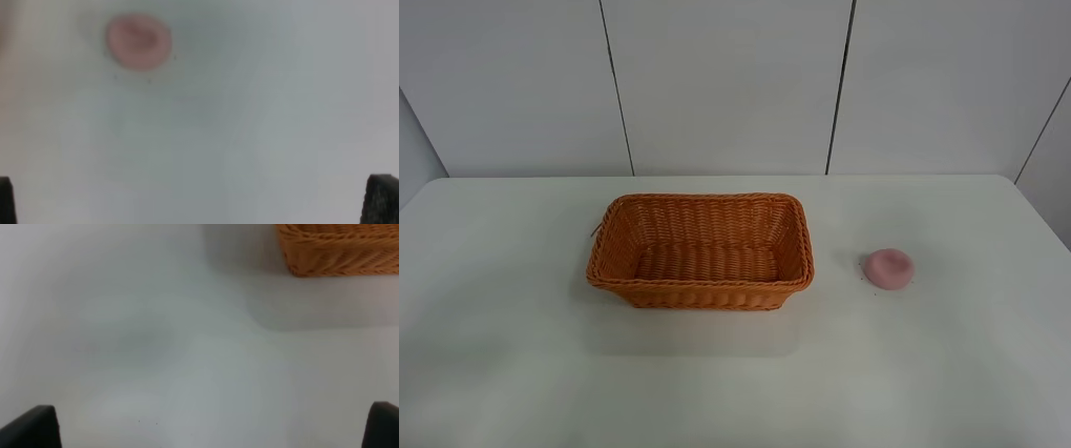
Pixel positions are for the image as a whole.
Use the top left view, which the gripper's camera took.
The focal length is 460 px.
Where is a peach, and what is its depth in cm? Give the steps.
Pixel: (139, 41)
Endpoints: (106, 41), (171, 41)
Span in pixels = 171 − 106 = 65 px
Actual span ≈ 6.7 cm
Depth = focal length × actual span / span in pixels = 460 × 6.7 / 65 = 47.4 cm
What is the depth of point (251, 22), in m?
0.505
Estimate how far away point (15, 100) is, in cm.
46.8
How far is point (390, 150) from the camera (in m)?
0.442
